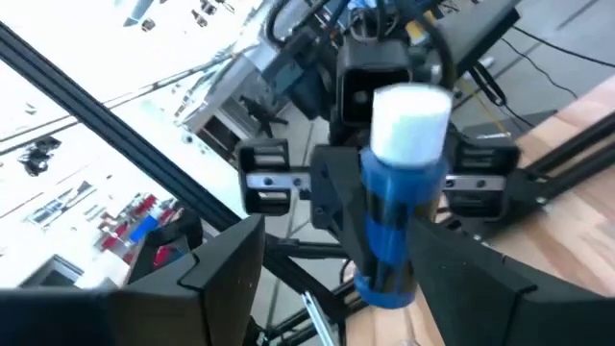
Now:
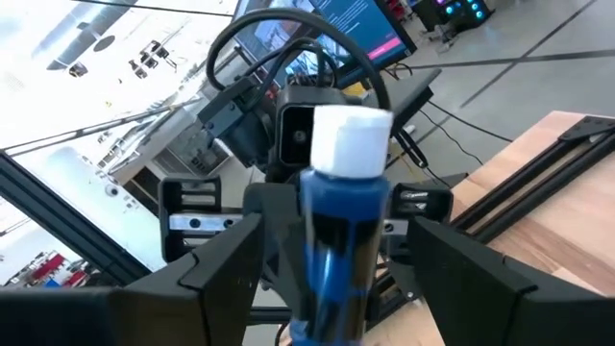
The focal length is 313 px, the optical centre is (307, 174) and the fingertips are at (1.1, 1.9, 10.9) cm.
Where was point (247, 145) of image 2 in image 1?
[309, 99]
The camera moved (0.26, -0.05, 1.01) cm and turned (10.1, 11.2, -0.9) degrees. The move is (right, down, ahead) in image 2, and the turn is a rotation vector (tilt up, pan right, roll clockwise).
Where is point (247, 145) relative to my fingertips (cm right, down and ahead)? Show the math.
Match in image 1: (309, 99)
Lens distortion: small
Without the rotation = (309, 99) rotated by (-10.1, -11.2, 0.9) degrees = (248, 154)
Shift in y = 154 - 145 = 9 px, too small to triangulate
Depth by eye ≈ 26.2 cm
Right of the camera = (x - centre x) * depth / focal length = (247 - 307) * 26.2 / 313 = -5.0 cm
Down from the camera = (y - centre y) * depth / focal length = (145 - 174) * 26.2 / 313 = -2.4 cm
From the fingertips = (right, down, depth) - fingertips = (-5.0, -2.4, 26.2) - (1.1, 1.9, 10.9) = (-6.1, -4.3, 15.3) cm
Between the fingers? no
